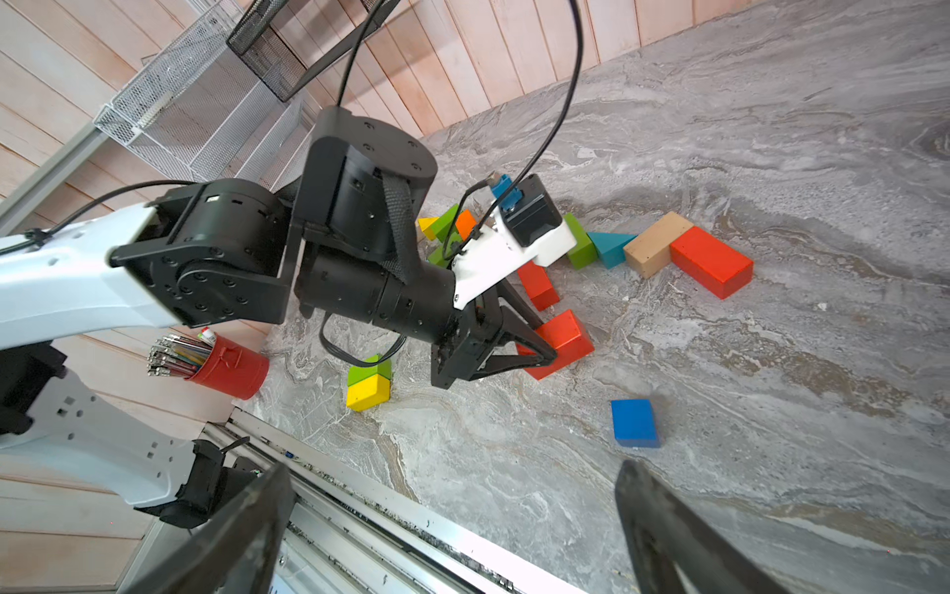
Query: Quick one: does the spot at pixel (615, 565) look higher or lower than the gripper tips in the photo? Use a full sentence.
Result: The spot at pixel (615, 565) is lower in the photo.
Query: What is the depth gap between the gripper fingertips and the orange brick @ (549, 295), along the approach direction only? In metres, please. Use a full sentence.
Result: For the fingertips to be even with the orange brick @ (549, 295), the arm must advance 0.289m.
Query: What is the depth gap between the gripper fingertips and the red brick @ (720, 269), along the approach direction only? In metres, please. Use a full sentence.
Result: For the fingertips to be even with the red brick @ (720, 269), the arm must advance 0.214m.
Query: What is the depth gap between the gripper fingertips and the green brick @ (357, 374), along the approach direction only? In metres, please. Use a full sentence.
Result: For the fingertips to be even with the green brick @ (357, 374), the arm must advance 0.329m.
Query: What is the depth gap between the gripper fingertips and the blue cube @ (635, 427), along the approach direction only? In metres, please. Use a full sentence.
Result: For the fingertips to be even with the blue cube @ (635, 427), the arm must advance 0.137m.
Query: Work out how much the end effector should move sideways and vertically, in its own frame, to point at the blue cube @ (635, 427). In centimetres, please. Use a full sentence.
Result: Aligning the claw with the blue cube @ (635, 427) in the tool frame takes 14.6cm right and 12.7cm down.
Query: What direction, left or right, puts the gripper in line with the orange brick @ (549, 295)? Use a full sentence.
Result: The orange brick @ (549, 295) lies to the gripper's right.
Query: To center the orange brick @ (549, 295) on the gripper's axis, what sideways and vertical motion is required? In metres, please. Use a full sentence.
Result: The alignment correction needed for the orange brick @ (549, 295) in gripper coordinates is 0.108m right and 0.090m down.
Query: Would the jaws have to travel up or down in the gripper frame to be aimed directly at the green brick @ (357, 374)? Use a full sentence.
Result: For pointing at the green brick @ (357, 374), the required vertical shift in the gripper's frame is down.
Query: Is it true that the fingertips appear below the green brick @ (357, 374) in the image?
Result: Yes.
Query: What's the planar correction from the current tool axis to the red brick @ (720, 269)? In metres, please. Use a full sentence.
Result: To center the red brick @ (720, 269) on the tool axis, the gripper moves 0.235m right and 0.027m down.
